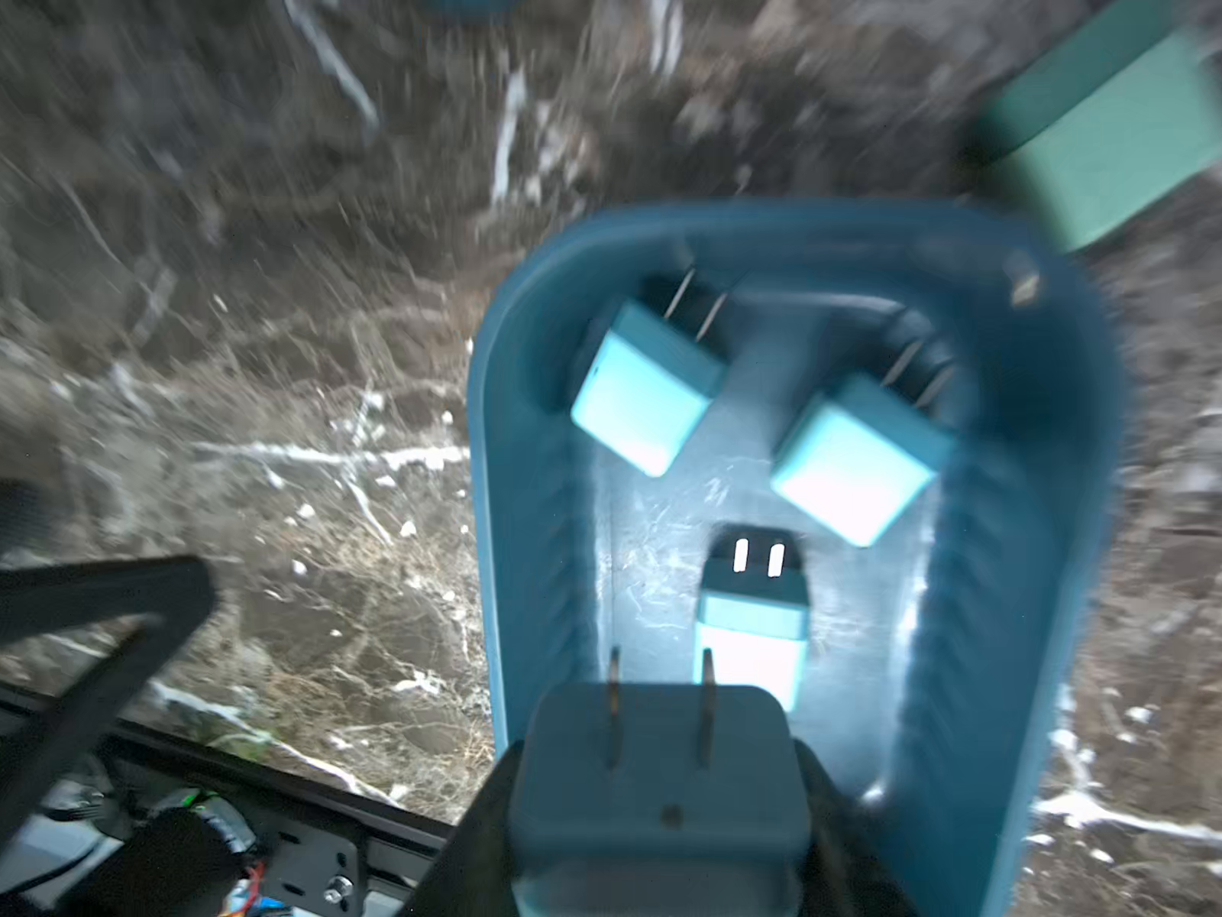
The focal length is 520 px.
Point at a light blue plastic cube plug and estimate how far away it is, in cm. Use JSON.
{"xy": [652, 763], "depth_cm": 7.3}
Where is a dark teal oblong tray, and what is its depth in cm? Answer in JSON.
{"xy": [1038, 556], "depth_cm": 13.9}
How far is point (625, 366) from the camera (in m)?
0.167
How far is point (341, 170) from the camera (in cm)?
20.3
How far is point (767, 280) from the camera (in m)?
0.179
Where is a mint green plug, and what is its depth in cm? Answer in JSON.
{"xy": [1108, 127], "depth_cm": 13.4}
